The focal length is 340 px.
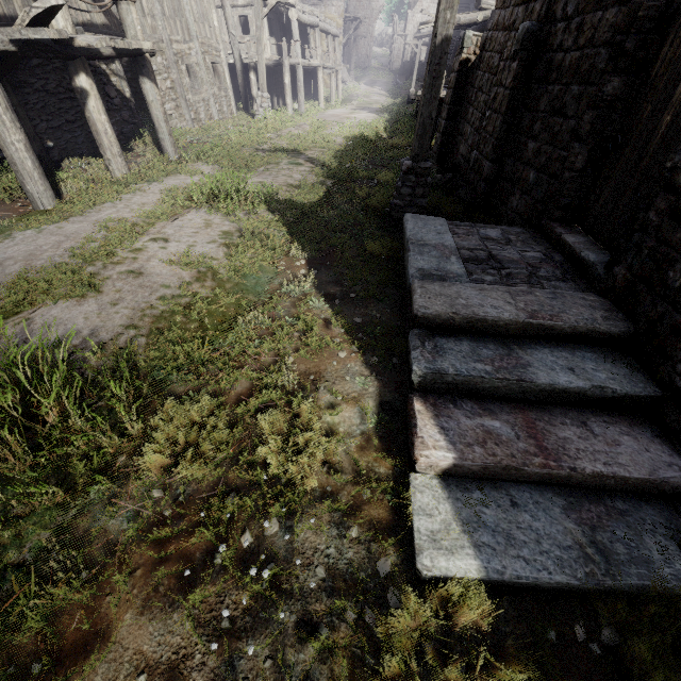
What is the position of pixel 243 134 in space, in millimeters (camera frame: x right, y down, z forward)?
(-3695, -7814, 12922)

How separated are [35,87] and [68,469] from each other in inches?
422

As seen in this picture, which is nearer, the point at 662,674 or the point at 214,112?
the point at 662,674

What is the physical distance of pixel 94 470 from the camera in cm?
278

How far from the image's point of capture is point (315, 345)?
13.7ft

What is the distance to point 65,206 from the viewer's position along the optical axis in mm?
6234

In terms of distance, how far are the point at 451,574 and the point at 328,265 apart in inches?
182

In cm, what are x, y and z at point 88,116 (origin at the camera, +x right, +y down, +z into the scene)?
(-561, -500, 759)

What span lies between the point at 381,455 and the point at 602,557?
175cm

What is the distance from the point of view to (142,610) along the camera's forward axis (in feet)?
7.33

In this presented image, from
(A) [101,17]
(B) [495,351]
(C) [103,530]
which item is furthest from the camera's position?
(A) [101,17]

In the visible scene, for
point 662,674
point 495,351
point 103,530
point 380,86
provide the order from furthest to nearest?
point 380,86 > point 495,351 > point 103,530 > point 662,674

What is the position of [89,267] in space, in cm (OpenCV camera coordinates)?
(-362, -105, 491)

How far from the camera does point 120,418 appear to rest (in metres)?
2.99

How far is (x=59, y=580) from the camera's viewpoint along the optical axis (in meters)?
2.33

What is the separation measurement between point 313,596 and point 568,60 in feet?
26.0

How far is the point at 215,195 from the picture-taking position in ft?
23.4

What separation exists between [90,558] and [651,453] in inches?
180

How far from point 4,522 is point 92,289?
2.94 m

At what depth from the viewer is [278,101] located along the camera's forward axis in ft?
78.5

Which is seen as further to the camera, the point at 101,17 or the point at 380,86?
the point at 380,86

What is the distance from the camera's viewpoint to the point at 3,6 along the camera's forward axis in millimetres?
7578
